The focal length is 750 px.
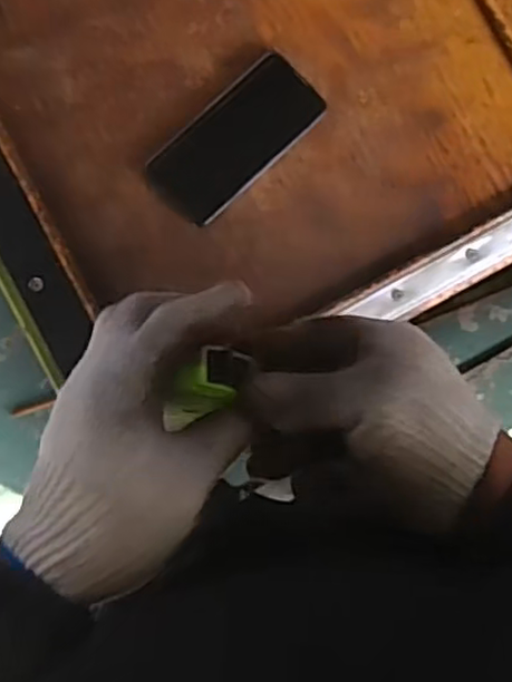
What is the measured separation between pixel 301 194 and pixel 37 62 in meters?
0.253

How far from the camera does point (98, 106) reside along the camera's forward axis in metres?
0.629

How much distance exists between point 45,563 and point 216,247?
1.135 ft

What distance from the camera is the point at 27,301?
2.013ft

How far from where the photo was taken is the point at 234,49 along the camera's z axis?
25.10 inches

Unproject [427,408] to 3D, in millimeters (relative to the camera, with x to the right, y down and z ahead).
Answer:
(86, 33, 373)

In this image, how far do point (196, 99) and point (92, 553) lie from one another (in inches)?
16.63

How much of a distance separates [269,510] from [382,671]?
0.311 ft

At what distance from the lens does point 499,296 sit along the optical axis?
143.1 cm

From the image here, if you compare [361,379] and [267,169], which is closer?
[361,379]

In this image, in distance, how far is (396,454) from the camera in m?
0.378

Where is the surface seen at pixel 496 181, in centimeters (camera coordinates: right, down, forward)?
(21.5, -14.4, 64.9)

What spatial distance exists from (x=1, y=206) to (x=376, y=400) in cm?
38.4

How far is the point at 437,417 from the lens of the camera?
1.223ft

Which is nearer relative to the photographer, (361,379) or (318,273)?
(361,379)

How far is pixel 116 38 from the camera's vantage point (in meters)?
0.634

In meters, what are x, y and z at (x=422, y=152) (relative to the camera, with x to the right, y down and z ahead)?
(0.149, -0.170, 0.650)

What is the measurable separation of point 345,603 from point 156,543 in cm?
10.6

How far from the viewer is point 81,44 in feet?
2.074

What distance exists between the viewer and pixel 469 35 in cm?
65.3
